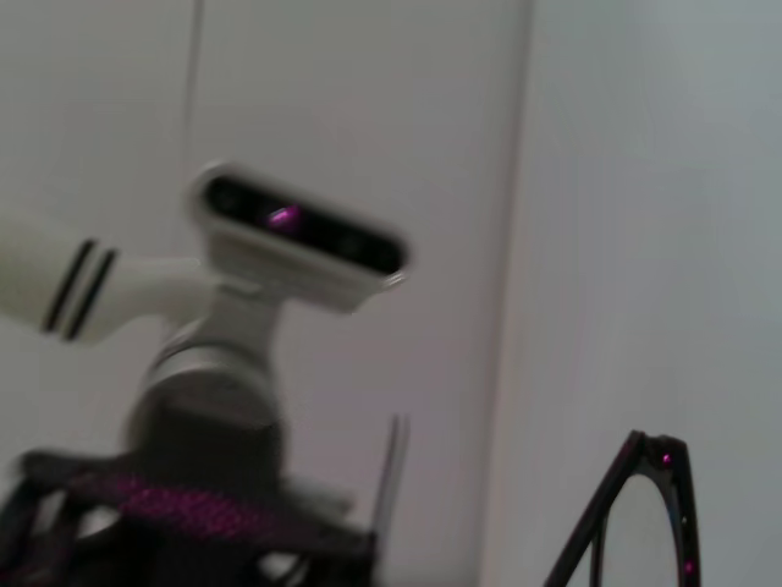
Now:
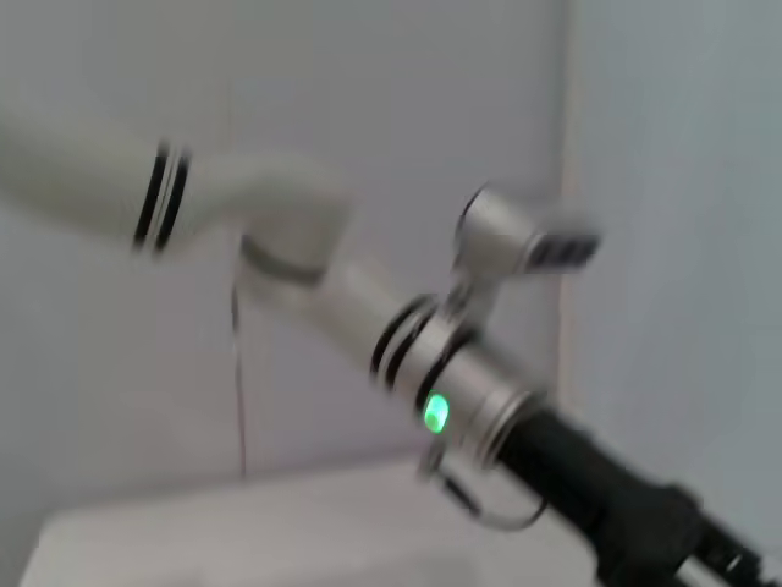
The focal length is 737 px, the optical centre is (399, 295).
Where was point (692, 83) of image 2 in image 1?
[631, 261]
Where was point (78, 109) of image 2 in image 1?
[26, 190]
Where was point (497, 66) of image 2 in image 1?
[450, 220]
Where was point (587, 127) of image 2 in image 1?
[527, 289]
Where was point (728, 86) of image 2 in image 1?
[665, 268]
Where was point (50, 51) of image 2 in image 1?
[10, 130]
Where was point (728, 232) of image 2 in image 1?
[657, 407]
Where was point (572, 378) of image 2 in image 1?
[488, 541]
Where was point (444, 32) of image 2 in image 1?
[404, 180]
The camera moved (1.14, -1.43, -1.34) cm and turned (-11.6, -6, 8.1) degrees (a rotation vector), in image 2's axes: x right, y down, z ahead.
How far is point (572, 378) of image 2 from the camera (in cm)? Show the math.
Match in image 1: (488, 541)
Lens distortion: small
Without the rotation = (488, 541) rotated by (11.6, 6, -8.1) degrees = (585, 367)
Shift in x = 585 − 572 = 13 px
Pixels from centre = 585 − 399 = 186 px
Depth = (focal length × move right − pixels from centre × move ahead) ÷ shift = (737 × 1.14 − 186 × (-1.34)) ÷ 13 = (840.18 − (-249.24)) ÷ 13 = 1089.42 ÷ 13 = 83.8 cm
